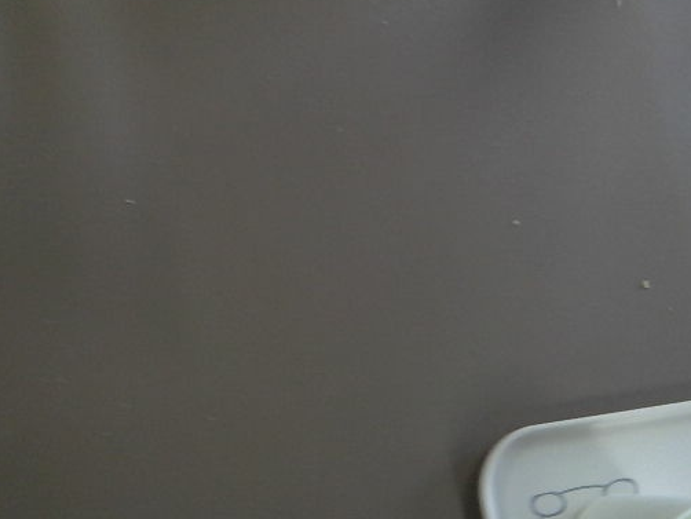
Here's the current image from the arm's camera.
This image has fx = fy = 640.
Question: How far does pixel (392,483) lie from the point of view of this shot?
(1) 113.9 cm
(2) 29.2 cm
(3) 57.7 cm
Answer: 2

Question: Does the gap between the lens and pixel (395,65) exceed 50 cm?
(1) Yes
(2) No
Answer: 2

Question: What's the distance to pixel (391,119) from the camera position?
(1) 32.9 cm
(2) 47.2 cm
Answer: 1

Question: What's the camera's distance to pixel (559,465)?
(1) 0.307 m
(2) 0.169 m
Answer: 1

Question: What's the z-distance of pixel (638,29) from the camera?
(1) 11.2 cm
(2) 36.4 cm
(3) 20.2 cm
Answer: 2

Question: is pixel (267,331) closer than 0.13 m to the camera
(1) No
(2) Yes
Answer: 1

